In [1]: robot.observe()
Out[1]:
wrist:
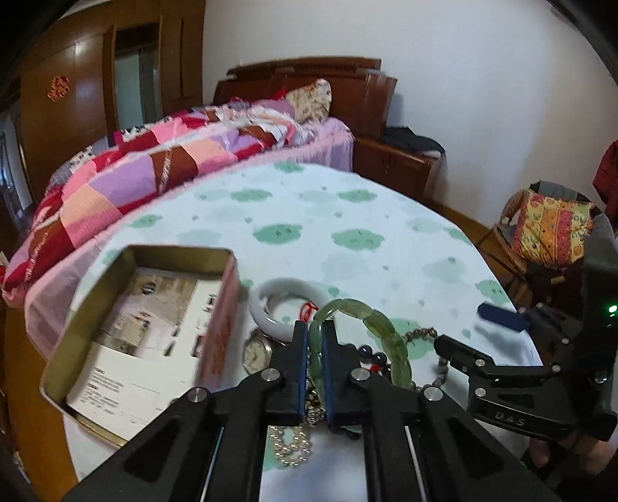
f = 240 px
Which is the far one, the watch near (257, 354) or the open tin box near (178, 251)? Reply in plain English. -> The open tin box is the more distant one.
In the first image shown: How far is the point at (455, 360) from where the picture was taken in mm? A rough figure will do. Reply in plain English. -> Roughly 133 millimetres.
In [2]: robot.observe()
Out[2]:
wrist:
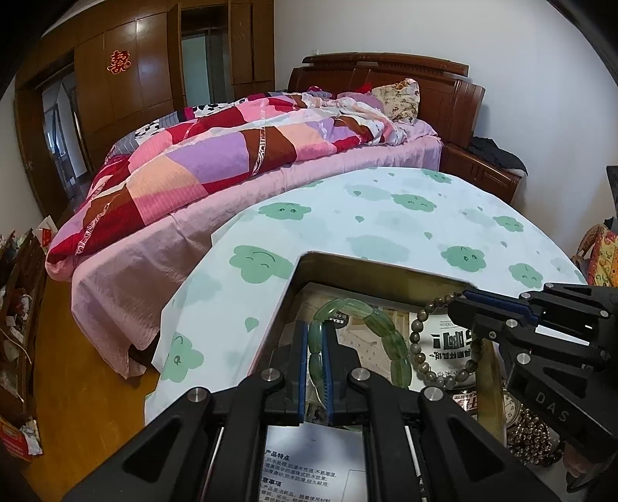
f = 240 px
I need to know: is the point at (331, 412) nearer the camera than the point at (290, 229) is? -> yes
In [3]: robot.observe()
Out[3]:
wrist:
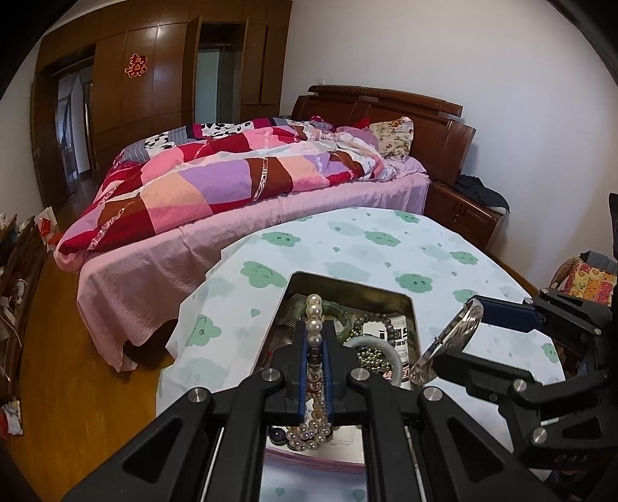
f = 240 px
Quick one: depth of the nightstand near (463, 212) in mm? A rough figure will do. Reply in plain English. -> Somewhere near 1258 millimetres.
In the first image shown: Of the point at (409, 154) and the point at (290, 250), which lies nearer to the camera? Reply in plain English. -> the point at (290, 250)
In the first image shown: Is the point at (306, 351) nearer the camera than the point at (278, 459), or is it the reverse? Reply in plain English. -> The point at (306, 351), it seems.
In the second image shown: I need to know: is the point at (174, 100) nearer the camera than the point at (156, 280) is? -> no
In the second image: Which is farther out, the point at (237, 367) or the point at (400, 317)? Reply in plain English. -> The point at (400, 317) is deeper.
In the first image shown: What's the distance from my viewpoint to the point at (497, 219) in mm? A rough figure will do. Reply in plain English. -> 1347 millimetres.
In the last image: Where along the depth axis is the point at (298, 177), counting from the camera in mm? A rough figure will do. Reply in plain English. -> Its depth is about 936 millimetres.
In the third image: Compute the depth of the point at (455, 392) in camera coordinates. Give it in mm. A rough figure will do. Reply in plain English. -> It's roughly 208 millimetres from the lens.
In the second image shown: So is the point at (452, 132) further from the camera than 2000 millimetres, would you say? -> no
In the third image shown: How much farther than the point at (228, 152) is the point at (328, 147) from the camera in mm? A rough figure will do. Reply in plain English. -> 295 millimetres farther.
